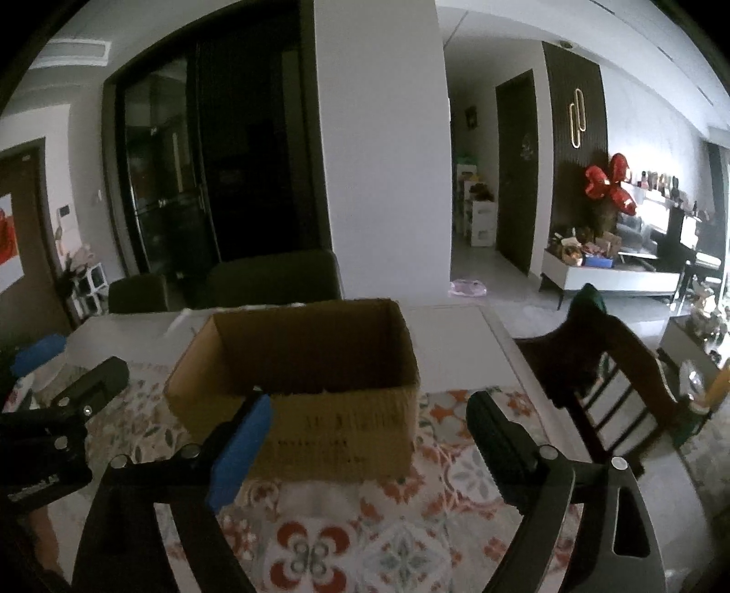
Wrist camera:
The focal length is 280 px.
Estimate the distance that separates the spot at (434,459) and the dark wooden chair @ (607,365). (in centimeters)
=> 44 centimeters
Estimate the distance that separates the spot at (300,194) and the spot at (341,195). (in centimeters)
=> 28 centimeters
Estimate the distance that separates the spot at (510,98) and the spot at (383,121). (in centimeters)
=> 223 centimeters
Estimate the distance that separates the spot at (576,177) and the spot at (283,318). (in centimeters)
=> 254 centimeters
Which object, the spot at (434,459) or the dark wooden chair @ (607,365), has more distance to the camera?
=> the dark wooden chair @ (607,365)
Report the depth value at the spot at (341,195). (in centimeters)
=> 122 centimeters
